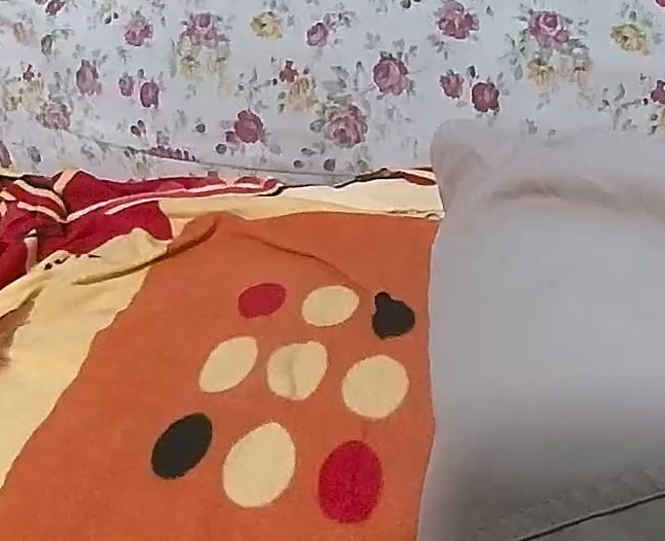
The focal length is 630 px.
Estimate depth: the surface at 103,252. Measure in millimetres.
Roughly 419 mm.
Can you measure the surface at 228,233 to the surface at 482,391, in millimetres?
Roughly 276 mm.
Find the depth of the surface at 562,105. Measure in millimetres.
Roughly 403 mm.
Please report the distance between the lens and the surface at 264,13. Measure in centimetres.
Roughly 45.8 cm.
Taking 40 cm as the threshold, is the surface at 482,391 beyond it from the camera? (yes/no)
No.
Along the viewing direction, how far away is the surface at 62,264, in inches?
Roughly 15.7 in.
